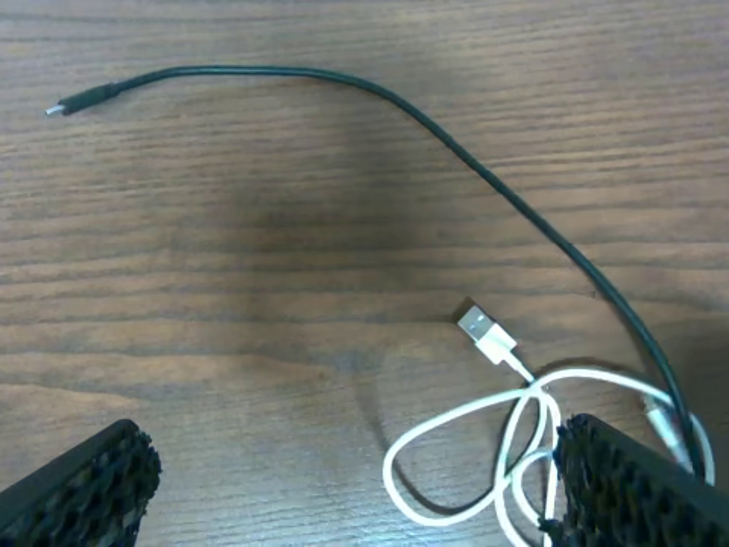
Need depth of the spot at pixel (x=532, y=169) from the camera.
In camera coordinates, the spot at pixel (x=532, y=169) has a depth of 24.8 centimetres.

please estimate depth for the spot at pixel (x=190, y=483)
Relative to the camera, the spot at pixel (x=190, y=483) sits at a depth of 20.8 centimetres.

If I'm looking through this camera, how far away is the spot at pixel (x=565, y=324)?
From where the picture was taken, the spot at pixel (x=565, y=324) is about 23.0 centimetres away.

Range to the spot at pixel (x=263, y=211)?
In camera coordinates, the spot at pixel (x=263, y=211) has a depth of 23.7 centimetres.

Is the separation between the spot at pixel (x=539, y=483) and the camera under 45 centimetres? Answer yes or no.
yes

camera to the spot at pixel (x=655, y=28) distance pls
From the lens, the spot at pixel (x=655, y=28) is about 27.1 centimetres away.

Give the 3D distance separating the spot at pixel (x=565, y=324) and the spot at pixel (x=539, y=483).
Measured in 3D, the distance from the spot at pixel (x=565, y=324) to the spot at pixel (x=539, y=483) is 7.2 centimetres.

